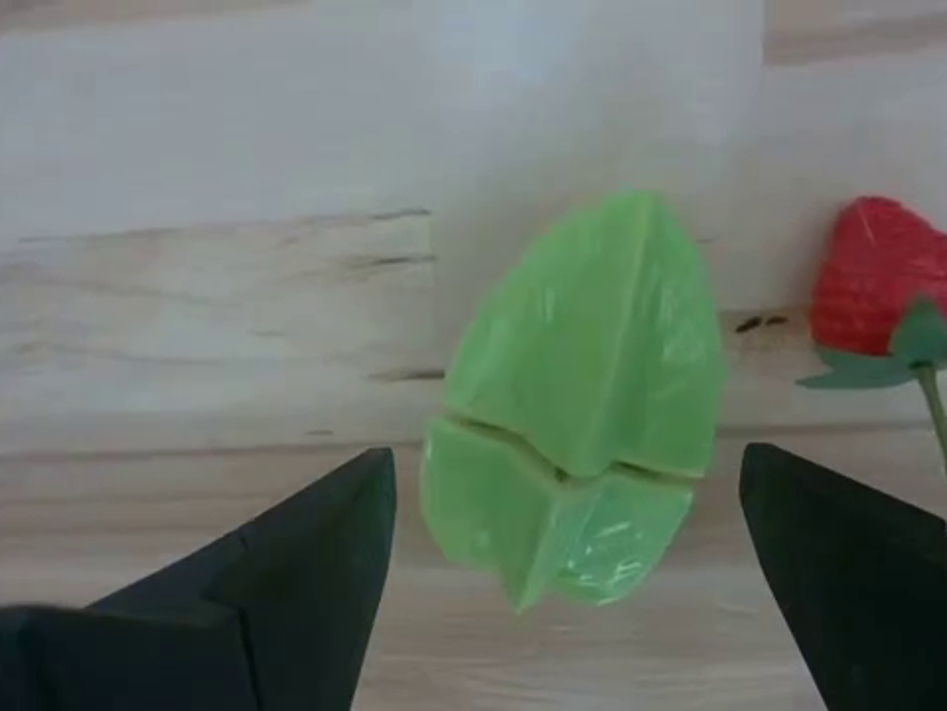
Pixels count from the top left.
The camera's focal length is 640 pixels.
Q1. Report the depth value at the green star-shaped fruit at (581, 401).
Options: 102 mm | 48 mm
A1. 102 mm

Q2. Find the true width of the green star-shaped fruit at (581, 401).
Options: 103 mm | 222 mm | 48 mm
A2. 48 mm

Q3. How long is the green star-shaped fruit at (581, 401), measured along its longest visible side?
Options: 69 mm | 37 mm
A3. 69 mm

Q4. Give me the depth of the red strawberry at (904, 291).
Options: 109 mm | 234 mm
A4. 109 mm

